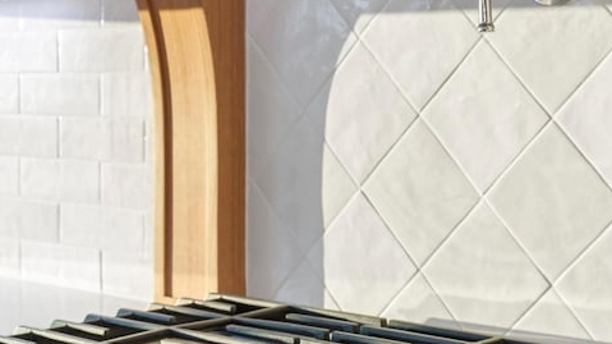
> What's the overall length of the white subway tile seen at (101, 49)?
I make the white subway tile seen at (101, 49) about 0.4 ft.
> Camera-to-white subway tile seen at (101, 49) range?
I'd estimate 9.9 ft.
